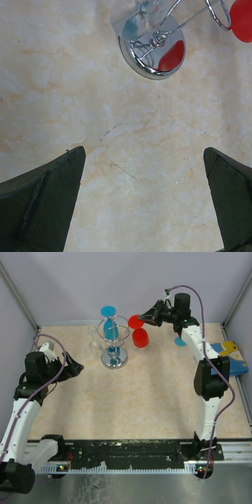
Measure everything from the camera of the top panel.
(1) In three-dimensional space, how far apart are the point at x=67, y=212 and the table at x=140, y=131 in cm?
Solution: 27.5
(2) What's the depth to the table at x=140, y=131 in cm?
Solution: 38.5
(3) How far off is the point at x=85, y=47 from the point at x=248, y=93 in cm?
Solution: 43.4
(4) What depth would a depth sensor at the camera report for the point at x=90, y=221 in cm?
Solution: 33.4
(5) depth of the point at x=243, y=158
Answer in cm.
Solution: 49.3
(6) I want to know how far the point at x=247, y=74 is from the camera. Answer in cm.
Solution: 52.9
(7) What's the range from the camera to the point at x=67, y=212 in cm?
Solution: 12.1
